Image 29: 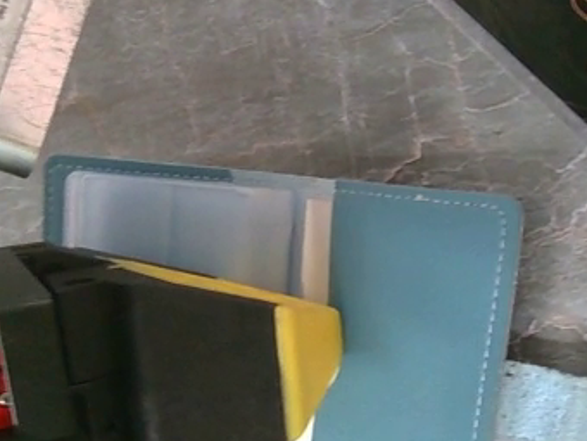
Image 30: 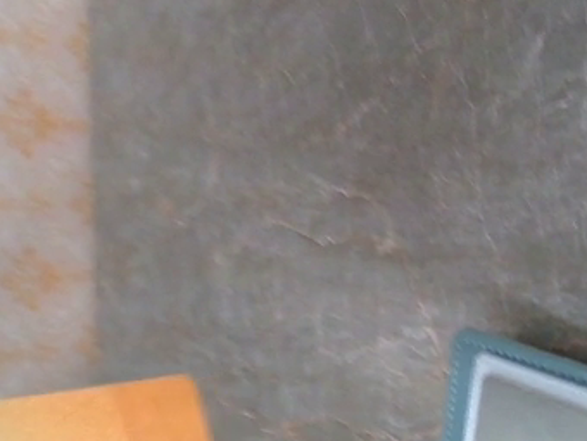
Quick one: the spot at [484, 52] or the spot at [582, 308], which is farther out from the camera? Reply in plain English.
Checking the spot at [582, 308] against the spot at [484, 52], the farther from the camera turns out to be the spot at [484, 52].
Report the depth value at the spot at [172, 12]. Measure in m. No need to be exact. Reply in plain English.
The camera is separated from the spot at [172, 12] by 0.42 m.
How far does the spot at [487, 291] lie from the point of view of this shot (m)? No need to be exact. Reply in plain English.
From the viewpoint of this photo, the spot at [487, 291] is 0.21 m away.
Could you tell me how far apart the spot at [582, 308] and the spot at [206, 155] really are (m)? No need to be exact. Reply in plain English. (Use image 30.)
The spot at [582, 308] and the spot at [206, 155] sit about 0.25 m from each other.
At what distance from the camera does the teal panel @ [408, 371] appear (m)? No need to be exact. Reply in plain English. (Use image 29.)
The depth of the teal panel @ [408, 371] is 0.18 m.
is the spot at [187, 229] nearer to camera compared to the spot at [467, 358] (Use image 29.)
No
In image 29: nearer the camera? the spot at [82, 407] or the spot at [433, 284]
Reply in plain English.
Of the spot at [82, 407] and the spot at [433, 284], nearest the camera position is the spot at [82, 407].
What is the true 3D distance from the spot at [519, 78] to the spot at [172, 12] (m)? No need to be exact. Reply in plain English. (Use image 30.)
The spot at [519, 78] and the spot at [172, 12] are 0.28 m apart.
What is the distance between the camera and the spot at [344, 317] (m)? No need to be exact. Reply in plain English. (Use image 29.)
The scene depth at the spot at [344, 317] is 0.19 m.
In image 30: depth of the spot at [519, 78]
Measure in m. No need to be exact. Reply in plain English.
The spot at [519, 78] sits 0.19 m from the camera.
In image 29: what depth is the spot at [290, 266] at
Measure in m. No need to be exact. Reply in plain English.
The scene depth at the spot at [290, 266] is 0.20 m.
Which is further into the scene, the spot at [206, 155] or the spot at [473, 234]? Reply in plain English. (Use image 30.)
Seen from the camera, of the spot at [206, 155] and the spot at [473, 234] the further one is the spot at [206, 155].
